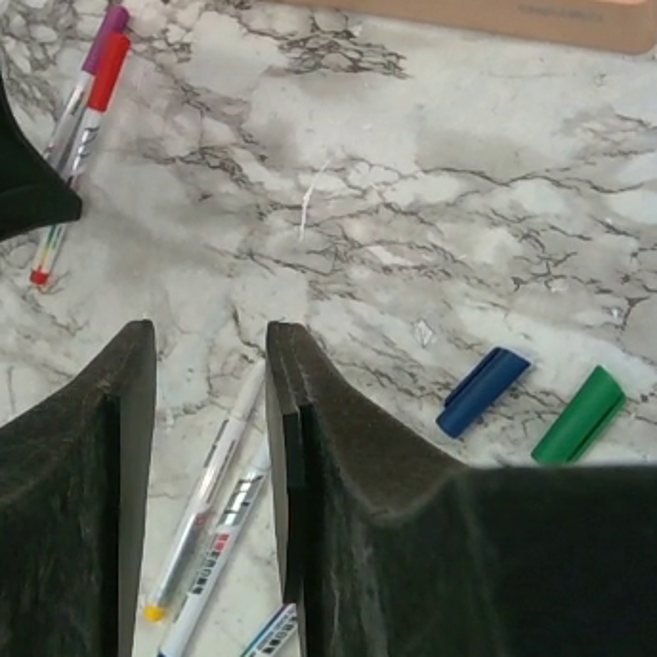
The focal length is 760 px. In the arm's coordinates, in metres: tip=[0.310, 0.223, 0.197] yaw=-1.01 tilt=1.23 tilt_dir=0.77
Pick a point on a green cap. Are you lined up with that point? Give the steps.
Green cap: at (596, 402)
Going straight down, the gripper lands at: (440, 401)
Error right in the image ≈ 0.057 m
Error up in the image ≈ -0.004 m
Image right, in the arm's axes = (cos(yaw), sin(yaw)) = (cos(-1.01), sin(-1.01)) = (0.532, -0.847)
Image up, in the arm's axes = (-sin(yaw), cos(yaw)) = (0.847, 0.532)
Move = error right · image right + error up · image up = 0.057 · (0.532, -0.847) + (-0.004) · (0.847, 0.532) = (0.027, -0.050) m
Goal = tip + move = (0.310, 0.223) + (0.027, -0.050) = (0.337, 0.173) m
Distance to move = √(0.027² + (-0.050)²) = 0.057 m
Lined up (within 0.02 m)? 0.057 ≥ 0.02, so no
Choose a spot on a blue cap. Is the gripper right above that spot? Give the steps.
Blue cap: at (499, 371)
Going straight down, the gripper lands at: (440, 401)
Error right in the image ≈ 0.025 m
Error up in the image ≈ 0.009 m
Image right, in the arm's axes = (cos(yaw), sin(yaw)) = (cos(-1.01), sin(-1.01)) = (0.532, -0.847)
Image up, in the arm's axes = (-sin(yaw), cos(yaw)) = (0.847, 0.532)
Move = error right · image right + error up · image up = 0.025 · (0.532, -0.847) + 0.009 · (0.847, 0.532) = (0.021, -0.016) m
Goal = tip + move = (0.310, 0.223) + (0.021, -0.016) = (0.331, 0.207) m
Distance to move = √(0.021² + (-0.016)²) = 0.026 m
Lined up (within 0.02 m)? 0.026 ≥ 0.02, so no
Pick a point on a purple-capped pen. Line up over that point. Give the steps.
Purple-capped pen: at (117, 18)
Going straight down, the gripper lands at: (440, 401)
Error right in the image ≈ -0.161 m
Error up in the image ≈ 0.218 m
Image right, in the arm's axes = (cos(yaw), sin(yaw)) = (cos(-1.01), sin(-1.01)) = (0.532, -0.847)
Image up, in the arm's axes = (-sin(yaw), cos(yaw)) = (0.847, 0.532)
Move = error right · image right + error up · image up = -0.161 · (0.532, -0.847) + 0.218 · (0.847, 0.532) = (0.099, 0.252) m
Goal = tip + move = (0.310, 0.223) + (0.099, 0.252) = (0.409, 0.475) m
Distance to move = √(0.099² + 0.252²) = 0.271 m
Lined up to begin with (within 0.02 m)? 0.271 ≥ 0.02, so no
